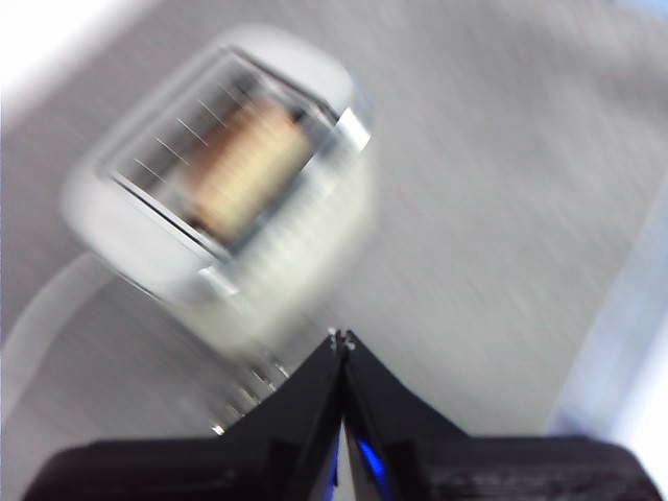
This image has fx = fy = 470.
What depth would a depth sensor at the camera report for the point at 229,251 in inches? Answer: 14.5 inches.
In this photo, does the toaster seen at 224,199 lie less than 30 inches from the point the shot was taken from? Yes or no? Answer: Yes.
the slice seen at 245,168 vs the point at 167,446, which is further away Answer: The slice seen at 245,168.
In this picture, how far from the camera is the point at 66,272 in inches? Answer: 22.7 inches.
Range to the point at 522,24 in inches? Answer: 28.3 inches.
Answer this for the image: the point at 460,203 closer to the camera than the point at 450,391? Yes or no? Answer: No.
